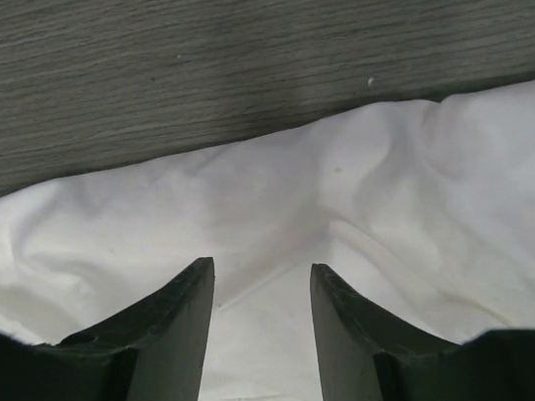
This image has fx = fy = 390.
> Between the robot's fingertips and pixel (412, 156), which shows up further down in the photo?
the robot's fingertips
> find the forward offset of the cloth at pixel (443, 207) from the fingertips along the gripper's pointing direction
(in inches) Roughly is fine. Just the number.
1
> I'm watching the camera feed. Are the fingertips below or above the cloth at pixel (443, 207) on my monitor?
below
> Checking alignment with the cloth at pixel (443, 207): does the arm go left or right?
right
